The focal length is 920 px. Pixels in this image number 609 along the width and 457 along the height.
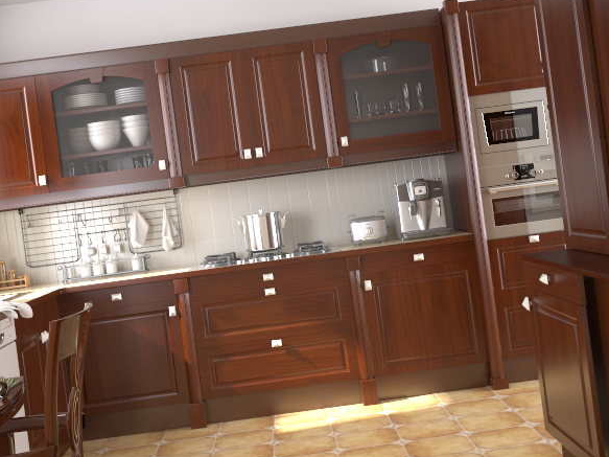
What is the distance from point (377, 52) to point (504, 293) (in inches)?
56.8

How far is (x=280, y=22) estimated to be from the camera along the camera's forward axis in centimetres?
537

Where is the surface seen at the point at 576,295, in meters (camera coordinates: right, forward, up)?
(0.85, 2.91, -0.21)

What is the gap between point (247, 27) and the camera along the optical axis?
5.37m

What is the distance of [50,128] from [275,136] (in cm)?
120

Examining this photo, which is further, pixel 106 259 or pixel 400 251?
pixel 106 259

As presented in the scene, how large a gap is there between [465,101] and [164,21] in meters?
1.84

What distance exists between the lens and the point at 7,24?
5330 millimetres

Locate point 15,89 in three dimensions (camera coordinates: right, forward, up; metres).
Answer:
(-1.54, 4.89, 0.74)

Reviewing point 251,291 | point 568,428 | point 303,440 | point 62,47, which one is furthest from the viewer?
point 62,47

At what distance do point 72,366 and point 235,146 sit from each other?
3.03m

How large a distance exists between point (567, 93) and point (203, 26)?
2717 millimetres

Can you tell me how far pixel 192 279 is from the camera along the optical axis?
15.8 feet

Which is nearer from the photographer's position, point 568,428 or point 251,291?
point 568,428

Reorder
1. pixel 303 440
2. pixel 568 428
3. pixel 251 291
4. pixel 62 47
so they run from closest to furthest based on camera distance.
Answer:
pixel 568 428 < pixel 303 440 < pixel 251 291 < pixel 62 47

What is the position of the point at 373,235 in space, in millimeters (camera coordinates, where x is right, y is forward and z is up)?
(378, 5076, -39)

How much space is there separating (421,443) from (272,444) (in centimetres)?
72

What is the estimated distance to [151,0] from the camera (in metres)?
5.35

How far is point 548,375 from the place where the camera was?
132 inches

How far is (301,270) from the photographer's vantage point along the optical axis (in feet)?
15.9

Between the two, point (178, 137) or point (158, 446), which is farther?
point (178, 137)

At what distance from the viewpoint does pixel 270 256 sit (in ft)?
16.4

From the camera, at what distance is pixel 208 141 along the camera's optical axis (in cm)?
492
